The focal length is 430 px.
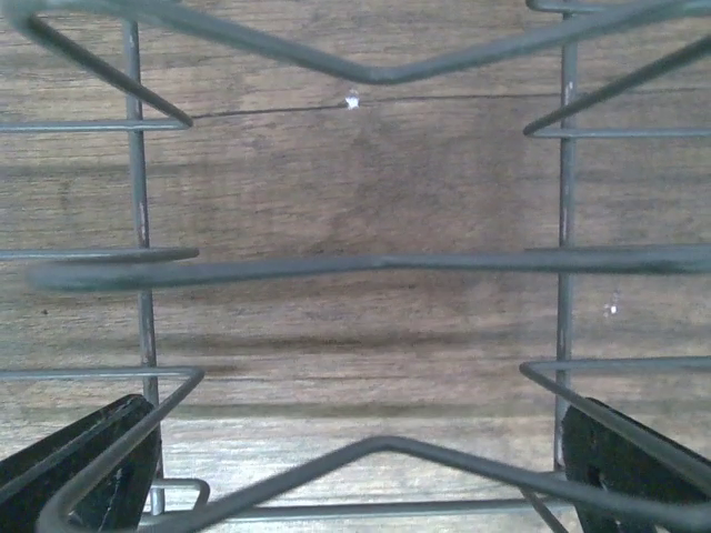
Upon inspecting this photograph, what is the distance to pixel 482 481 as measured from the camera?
13.9 cm

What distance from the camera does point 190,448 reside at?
0.444 ft

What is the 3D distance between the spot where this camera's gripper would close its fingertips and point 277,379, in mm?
47

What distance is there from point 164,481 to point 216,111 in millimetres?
115

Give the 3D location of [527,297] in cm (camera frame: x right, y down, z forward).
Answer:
(5.5, 1.0, 13.6)

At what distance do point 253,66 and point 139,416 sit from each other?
0.100 metres

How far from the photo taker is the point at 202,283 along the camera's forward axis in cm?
13.2

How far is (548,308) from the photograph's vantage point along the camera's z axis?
137 millimetres

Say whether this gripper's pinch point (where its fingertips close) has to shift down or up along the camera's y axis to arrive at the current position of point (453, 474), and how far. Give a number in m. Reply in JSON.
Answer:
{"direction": "down", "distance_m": 0.033}

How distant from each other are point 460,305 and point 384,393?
36 mm

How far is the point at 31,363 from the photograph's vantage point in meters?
0.132

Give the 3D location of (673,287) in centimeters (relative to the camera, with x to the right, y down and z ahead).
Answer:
(10.3, 0.7, 13.8)

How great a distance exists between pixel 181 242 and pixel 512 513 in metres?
0.136

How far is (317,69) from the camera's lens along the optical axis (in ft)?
0.423

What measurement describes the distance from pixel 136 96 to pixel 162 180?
26 mm

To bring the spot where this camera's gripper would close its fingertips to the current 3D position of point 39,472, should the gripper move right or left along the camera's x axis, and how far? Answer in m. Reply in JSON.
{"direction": "left", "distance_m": 0.047}

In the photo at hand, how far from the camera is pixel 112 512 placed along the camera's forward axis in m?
0.080

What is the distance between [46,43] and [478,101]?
0.129m

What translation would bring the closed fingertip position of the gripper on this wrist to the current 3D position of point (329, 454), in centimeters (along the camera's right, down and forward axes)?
(-0.9, 2.5, 4.0)

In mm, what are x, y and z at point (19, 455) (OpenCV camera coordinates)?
(-50, 29, 65)

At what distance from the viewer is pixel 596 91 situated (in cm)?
13.2

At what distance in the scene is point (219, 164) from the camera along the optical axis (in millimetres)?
130
